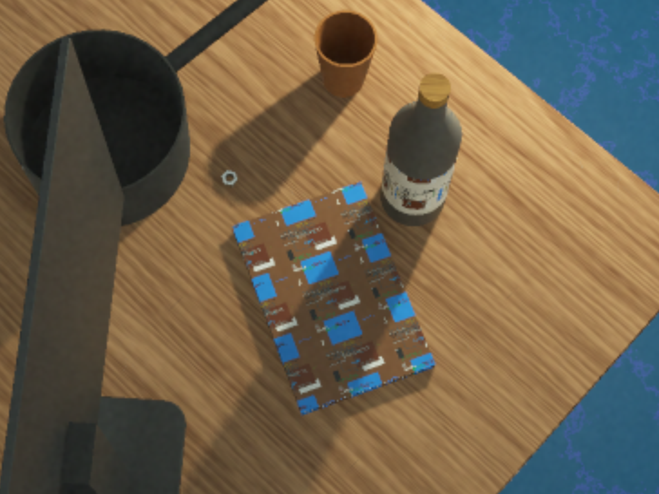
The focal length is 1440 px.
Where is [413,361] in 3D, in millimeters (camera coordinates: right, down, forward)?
(93, 126, 1593)

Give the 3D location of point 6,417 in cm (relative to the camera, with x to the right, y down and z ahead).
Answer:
(-35.6, 18.7, 157.9)

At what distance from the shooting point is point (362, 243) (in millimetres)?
1635

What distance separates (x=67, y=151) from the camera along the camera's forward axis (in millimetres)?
1211

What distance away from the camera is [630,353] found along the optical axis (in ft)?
7.726

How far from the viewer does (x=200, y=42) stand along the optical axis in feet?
5.228

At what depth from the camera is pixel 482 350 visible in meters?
1.613

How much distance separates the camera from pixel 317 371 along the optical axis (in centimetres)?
158.7

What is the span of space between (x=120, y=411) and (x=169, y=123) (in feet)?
1.141

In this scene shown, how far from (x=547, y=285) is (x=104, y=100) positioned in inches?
22.13

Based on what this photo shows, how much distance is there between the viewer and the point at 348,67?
5.269 feet

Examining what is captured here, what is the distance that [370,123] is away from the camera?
1697 mm

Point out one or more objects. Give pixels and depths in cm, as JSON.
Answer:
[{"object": "book", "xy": [332, 297], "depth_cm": 161.4}, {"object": "pot", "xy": [125, 102], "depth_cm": 169.6}, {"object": "bottle", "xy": [420, 154], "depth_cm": 146.8}, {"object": "cup", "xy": [344, 47], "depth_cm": 169.3}]
